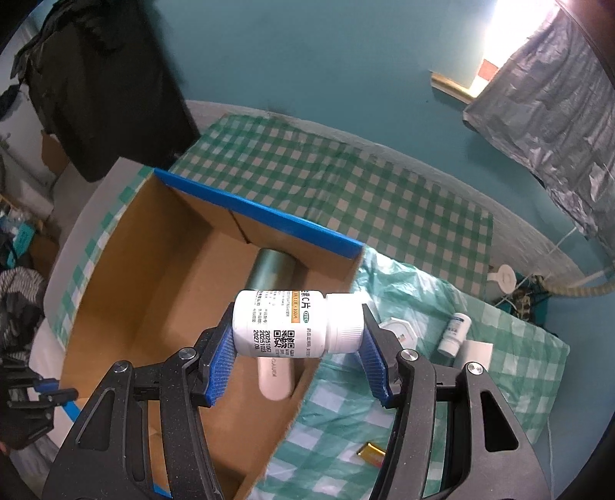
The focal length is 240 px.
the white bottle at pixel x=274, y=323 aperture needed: 3.0 centimetres
